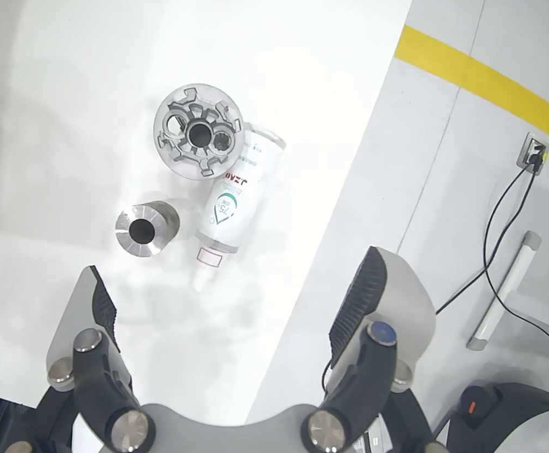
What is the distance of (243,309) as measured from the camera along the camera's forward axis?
253 millimetres

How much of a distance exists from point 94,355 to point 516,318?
59.22 inches

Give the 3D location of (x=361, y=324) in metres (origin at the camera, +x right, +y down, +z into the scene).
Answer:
(0.025, 0.029, 0.079)

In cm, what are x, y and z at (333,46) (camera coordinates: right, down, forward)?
(4.9, -14.6, 22.1)

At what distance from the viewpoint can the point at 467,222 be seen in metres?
1.006

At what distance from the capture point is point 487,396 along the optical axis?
105.9 centimetres

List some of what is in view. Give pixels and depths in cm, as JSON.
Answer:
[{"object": "disc", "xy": [200, 134], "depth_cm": 16.8}, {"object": "sleeve", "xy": [147, 226], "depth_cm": 18.6}, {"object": "bottle", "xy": [238, 197], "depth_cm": 20.3}]

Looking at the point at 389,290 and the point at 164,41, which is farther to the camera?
the point at 164,41

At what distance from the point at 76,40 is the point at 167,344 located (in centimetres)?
27.7

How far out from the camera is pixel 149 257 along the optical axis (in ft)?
0.759

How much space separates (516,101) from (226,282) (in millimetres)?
1257

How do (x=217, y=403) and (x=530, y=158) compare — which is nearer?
(x=217, y=403)

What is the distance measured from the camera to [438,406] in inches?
44.17

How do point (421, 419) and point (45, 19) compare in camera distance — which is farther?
point (45, 19)

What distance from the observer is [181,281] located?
0.788 feet

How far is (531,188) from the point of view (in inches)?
40.70

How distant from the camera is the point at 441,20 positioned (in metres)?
0.878

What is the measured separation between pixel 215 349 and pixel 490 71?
123.1cm
